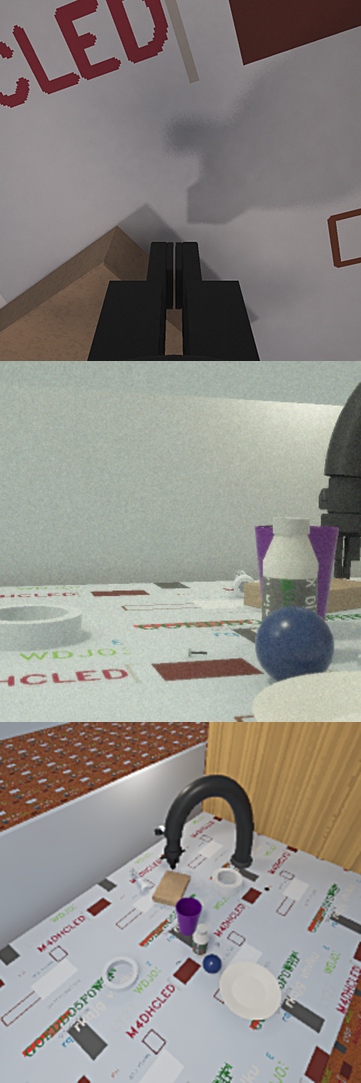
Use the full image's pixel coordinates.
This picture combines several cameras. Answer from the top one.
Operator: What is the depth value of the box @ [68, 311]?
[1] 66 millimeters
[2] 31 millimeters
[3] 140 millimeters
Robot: [3]
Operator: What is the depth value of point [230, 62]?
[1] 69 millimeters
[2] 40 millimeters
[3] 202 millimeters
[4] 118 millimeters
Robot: [4]
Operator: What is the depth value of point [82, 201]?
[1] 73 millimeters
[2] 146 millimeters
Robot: [2]
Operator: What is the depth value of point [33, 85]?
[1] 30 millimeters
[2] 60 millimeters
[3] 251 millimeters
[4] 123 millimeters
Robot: [4]
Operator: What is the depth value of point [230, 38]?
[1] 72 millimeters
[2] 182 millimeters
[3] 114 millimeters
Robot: [3]
